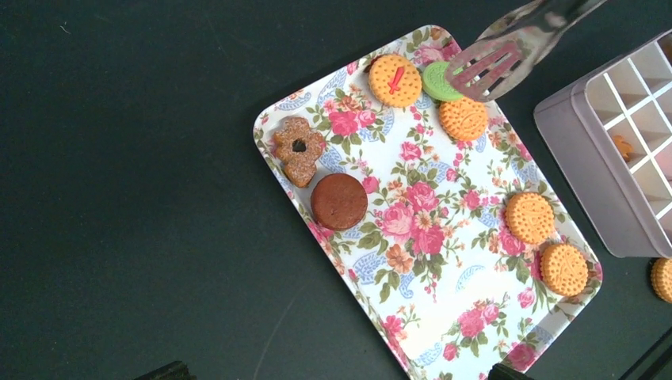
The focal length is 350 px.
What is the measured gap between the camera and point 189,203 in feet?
0.83

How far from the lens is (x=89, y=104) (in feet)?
0.81

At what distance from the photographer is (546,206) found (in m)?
0.32

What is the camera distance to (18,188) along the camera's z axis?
22.8 centimetres

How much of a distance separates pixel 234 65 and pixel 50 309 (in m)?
0.21

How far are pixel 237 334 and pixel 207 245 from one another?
6.8cm

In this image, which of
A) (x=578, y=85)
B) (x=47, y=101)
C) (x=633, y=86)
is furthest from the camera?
(x=633, y=86)

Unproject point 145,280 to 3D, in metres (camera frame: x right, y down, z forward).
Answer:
(-0.135, 0.061, 0.238)

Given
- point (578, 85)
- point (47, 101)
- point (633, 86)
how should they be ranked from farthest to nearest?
point (633, 86) > point (578, 85) > point (47, 101)

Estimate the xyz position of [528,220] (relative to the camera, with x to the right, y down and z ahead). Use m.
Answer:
(0.173, 0.025, 0.313)

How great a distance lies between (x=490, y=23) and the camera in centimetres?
35.7

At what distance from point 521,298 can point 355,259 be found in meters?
0.16

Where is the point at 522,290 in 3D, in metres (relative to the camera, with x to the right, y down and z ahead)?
(0.168, 0.090, 0.312)

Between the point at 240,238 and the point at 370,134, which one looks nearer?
the point at 240,238

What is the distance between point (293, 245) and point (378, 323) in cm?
8.7

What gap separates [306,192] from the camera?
0.895ft

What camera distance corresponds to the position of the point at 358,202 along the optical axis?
26.7cm

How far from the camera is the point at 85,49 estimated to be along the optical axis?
25.3cm

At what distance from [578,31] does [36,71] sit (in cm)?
52.1

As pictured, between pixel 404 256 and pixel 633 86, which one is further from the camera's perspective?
pixel 633 86

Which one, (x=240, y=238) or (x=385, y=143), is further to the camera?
(x=385, y=143)

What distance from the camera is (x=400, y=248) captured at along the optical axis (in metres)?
0.29

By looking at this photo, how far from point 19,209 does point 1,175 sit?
0.085ft
